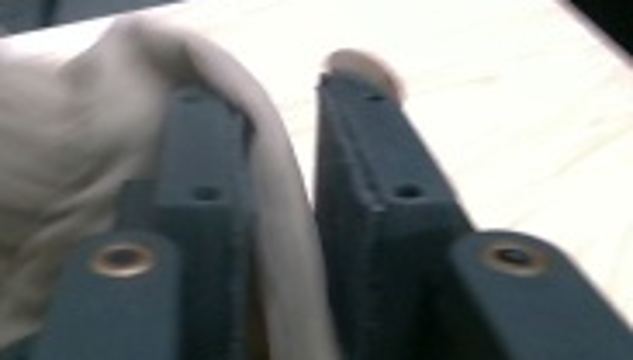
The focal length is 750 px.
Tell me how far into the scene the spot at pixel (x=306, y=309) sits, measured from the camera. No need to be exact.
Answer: 9 centimetres
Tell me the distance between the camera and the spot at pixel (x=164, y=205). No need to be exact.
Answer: 8 centimetres
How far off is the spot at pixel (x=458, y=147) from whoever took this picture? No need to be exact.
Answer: 44 centimetres
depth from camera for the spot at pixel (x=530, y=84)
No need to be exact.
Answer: 52 centimetres
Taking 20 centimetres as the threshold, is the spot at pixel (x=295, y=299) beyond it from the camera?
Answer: no
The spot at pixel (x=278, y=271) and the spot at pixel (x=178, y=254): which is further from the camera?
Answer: the spot at pixel (x=278, y=271)
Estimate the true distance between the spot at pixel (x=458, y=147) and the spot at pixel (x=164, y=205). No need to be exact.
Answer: 38 centimetres
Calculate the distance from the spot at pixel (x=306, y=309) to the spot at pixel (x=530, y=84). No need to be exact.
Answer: 45 centimetres
